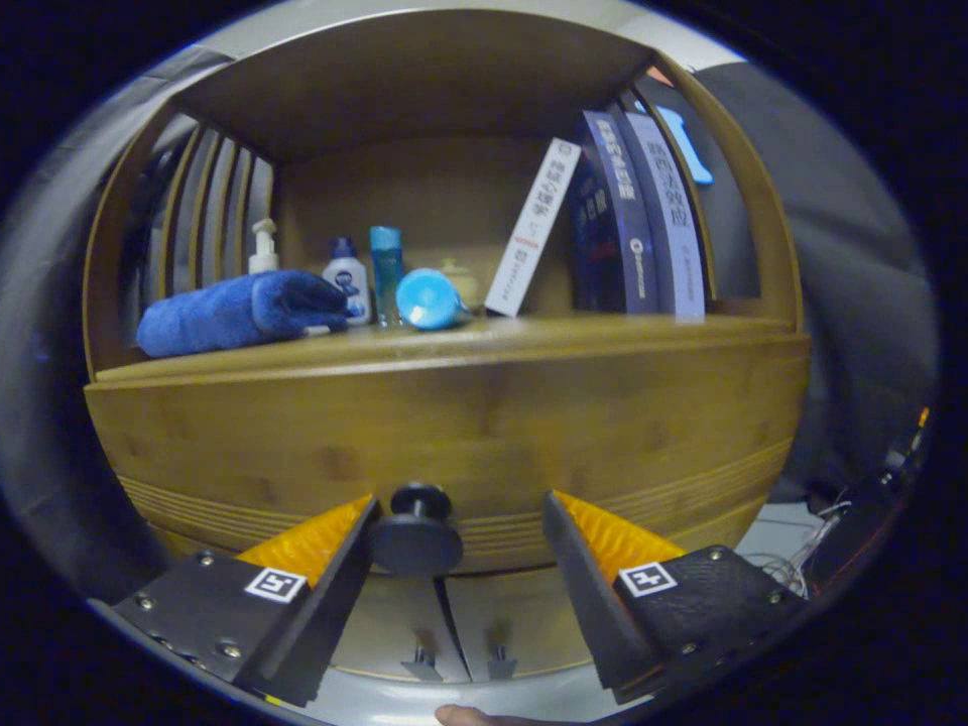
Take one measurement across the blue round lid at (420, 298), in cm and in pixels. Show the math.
True size ≈ 3.4 cm
Edges: (395, 298), (459, 298)
Size in the image = 459 − 395 = 64 px
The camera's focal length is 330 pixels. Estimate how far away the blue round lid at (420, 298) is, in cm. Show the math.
Depth = focal length × true size ÷ size in the image = 330 × 3.4 ÷ 64 = 17.5 cm
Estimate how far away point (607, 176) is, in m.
0.237
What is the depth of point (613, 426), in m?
0.140
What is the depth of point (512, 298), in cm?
31.1
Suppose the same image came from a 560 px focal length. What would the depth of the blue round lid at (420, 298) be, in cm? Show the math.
Depth = focal length × true size ÷ size in the image = 560 × 3.4 ÷ 64 = 29.8 cm
